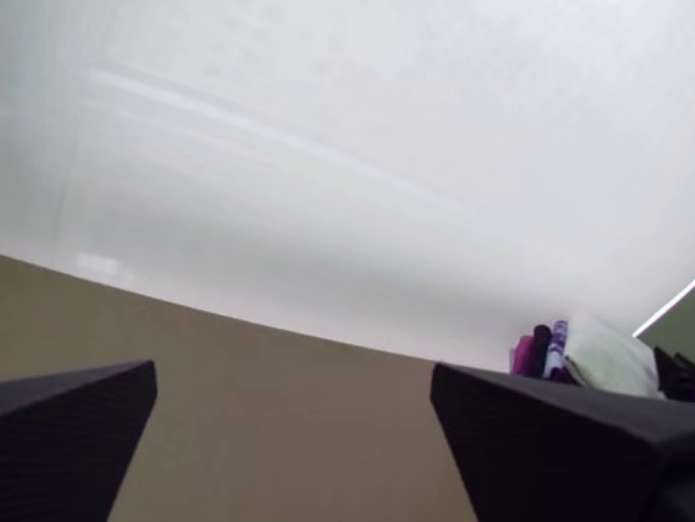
Query: Is the point at (67, 170) nearer the camera than the point at (33, 257), or is it the reverse? Answer in a sentence.
Result: Depth-wise, of the point at (67, 170) and the point at (33, 257), the nearer is the point at (67, 170).
Query: Which has more distance from the camera: the point at (52, 161) or the point at (543, 428)? Answer in a sentence.
Result: Of the point at (543, 428) and the point at (52, 161), the one farther from the camera is the point at (52, 161).
Query: Taking depth into account, what's the distance between the point at (543, 428) and the point at (103, 170)? Answer in a sentence.
Result: A string stretched from the point at (543, 428) to the point at (103, 170) would measure 50.9 cm.
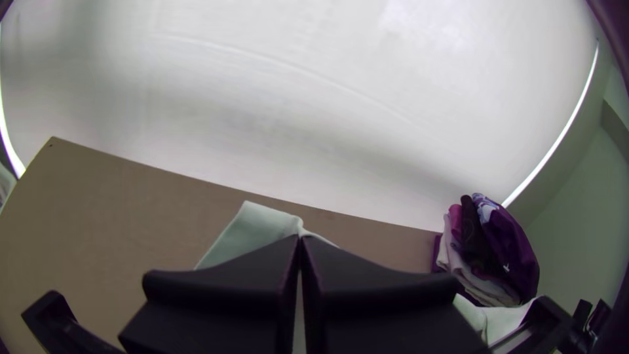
Query: Is the point at (343, 181) nearer the camera than the point at (371, 139), or is it the reverse? Answer in a sentence.
Result: Depth-wise, of the point at (343, 181) and the point at (371, 139), the nearer is the point at (371, 139).
Query: Which has more distance from the camera: the point at (407, 17) or the point at (329, 221)? Answer in a sentence.
Result: Of the point at (329, 221) and the point at (407, 17), the one farther from the camera is the point at (329, 221).
Query: Taking depth into account, what's the distance between the point at (455, 100) and the point at (371, 139)? Answer in a sentence.
Result: A string stretched from the point at (455, 100) to the point at (371, 139) would measure 20.3 cm.
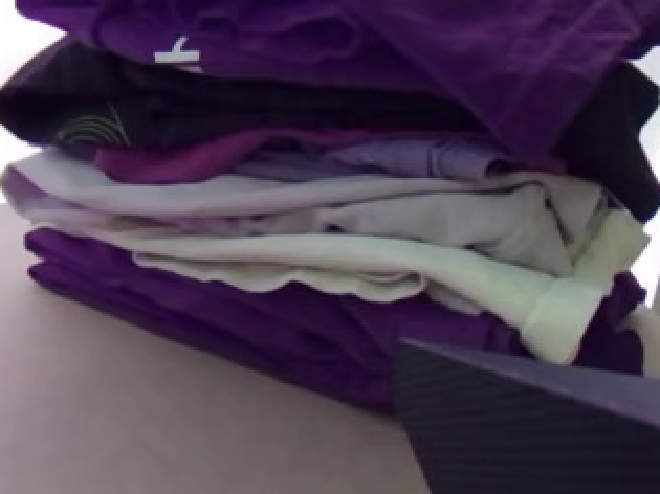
Query: Is the point at (110, 241) nearer the camera than the point at (265, 42), or is it the reverse? Answer in a sentence.
Result: Depth-wise, of the point at (110, 241) and the point at (265, 42), the nearer is the point at (265, 42).
Query: Which has more distance from the camera: the point at (206, 5) or the point at (545, 141)? Answer in a sentence.
Result: Of the point at (545, 141) and the point at (206, 5), the one farther from the camera is the point at (206, 5).
Query: Taking depth into account, what's the distance between the point at (265, 42) and the point at (206, 5)? Answer in a sentence.
Result: A string stretched from the point at (265, 42) to the point at (206, 5) would measure 3.6 cm.
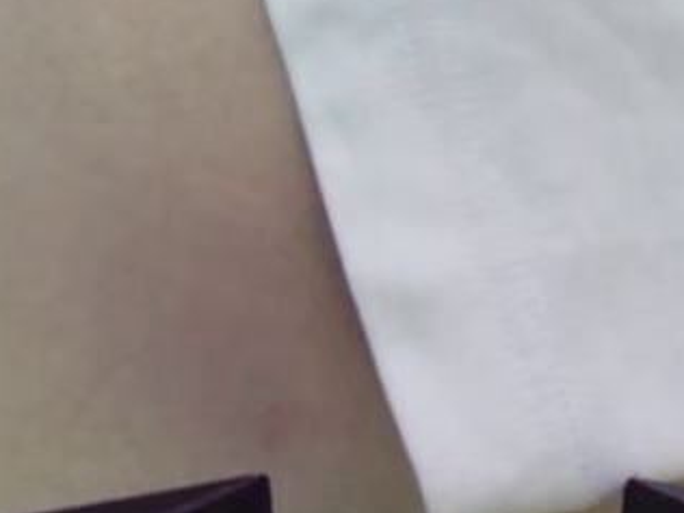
Query: Taking depth into account, what's the distance between the point at (546, 191) and the point at (79, 379)? Answer in a sentence.
Result: A string stretched from the point at (546, 191) to the point at (79, 379) would measure 9.1 cm.
